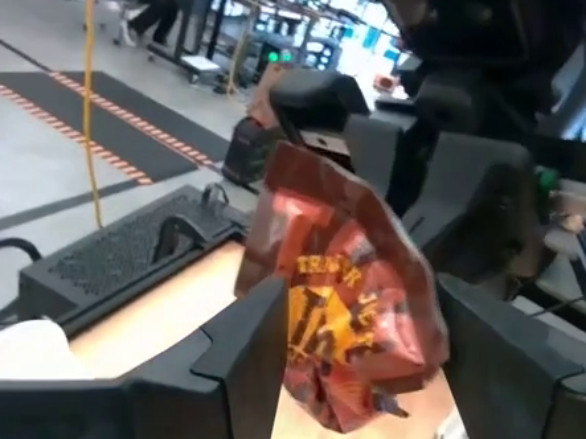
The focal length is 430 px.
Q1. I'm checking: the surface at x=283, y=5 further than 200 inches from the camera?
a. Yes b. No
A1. b

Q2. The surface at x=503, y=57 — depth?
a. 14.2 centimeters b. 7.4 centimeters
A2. a

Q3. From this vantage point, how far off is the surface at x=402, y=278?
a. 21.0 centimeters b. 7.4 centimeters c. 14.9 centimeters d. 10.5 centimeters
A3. d

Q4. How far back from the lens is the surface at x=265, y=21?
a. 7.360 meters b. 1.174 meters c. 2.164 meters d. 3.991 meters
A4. d

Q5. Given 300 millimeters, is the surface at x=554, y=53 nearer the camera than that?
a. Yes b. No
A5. a

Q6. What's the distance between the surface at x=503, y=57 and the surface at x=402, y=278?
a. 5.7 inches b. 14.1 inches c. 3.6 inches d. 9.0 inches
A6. c

